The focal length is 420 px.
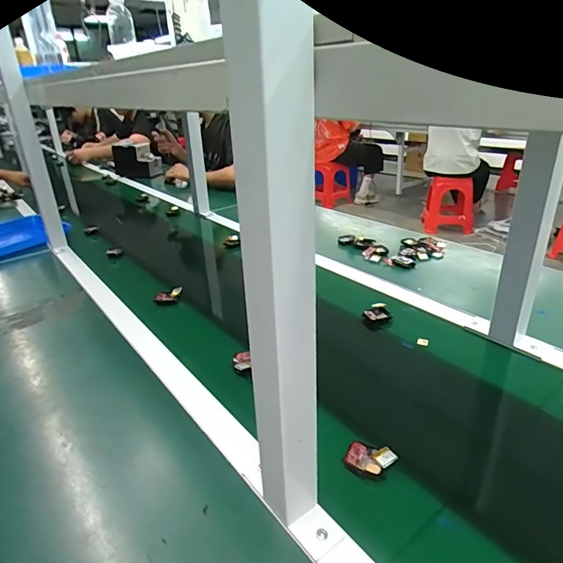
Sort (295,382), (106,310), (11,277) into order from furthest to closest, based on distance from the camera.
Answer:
(11,277)
(106,310)
(295,382)

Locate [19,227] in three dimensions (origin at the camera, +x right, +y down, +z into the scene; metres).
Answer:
(-0.741, -0.153, 1.163)

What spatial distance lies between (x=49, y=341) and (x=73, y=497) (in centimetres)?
33.6

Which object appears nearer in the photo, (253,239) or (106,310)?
(253,239)

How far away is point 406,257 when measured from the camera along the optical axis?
0.939 metres

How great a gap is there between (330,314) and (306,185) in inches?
19.05

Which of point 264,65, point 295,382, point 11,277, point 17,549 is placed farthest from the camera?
point 11,277

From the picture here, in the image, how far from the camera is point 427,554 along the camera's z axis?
39.9cm

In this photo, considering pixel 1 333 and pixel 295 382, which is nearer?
pixel 295 382

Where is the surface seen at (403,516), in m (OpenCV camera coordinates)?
(0.119, 0.230, 0.415)

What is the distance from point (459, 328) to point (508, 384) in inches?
4.19

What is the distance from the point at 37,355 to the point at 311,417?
1.695 ft

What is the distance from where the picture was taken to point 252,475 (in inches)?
18.26

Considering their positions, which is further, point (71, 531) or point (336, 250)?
point (336, 250)

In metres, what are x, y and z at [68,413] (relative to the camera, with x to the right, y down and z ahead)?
(-0.281, 0.174, 0.548)

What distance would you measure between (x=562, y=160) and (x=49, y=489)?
71.1 centimetres

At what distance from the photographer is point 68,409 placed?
554 millimetres

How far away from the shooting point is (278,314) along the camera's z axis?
30.1 centimetres

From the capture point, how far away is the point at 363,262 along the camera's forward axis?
3.158ft

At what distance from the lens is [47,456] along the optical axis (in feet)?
1.591

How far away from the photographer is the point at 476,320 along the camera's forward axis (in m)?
0.698

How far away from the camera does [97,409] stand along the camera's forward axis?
1.817ft

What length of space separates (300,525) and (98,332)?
472mm
